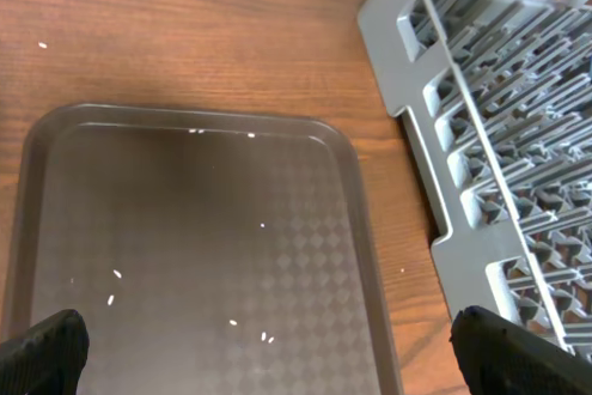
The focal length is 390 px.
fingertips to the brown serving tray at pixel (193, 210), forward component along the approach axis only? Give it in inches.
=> 9.0 inches
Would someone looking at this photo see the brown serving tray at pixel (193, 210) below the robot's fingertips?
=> no
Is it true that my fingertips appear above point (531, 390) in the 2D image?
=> yes
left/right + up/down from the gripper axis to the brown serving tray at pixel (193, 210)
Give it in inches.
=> left by 2.7 inches / down by 3.7 inches
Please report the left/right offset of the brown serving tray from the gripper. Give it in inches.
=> left by 2.7 inches
